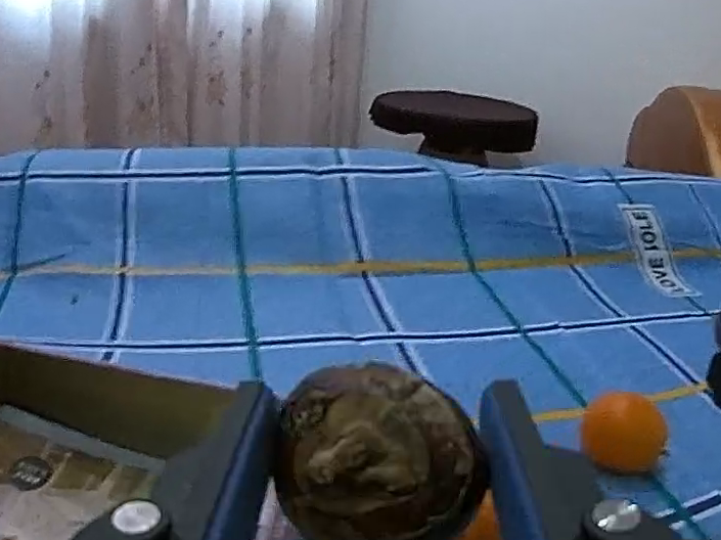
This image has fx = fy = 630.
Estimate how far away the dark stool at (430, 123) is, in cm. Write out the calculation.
Physical size ≈ 59.2 cm
Endpoints: (369, 113), (536, 140)
Size in pixels = √((536 − 369)² + (140 − 113)²) = 169 px
Distance from the camera = focal length × physical size / size in pixels = 630 × 59.2 / 169 = 220.7 cm
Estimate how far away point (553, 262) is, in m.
0.443
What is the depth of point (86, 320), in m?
0.332
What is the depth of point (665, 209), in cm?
48.2
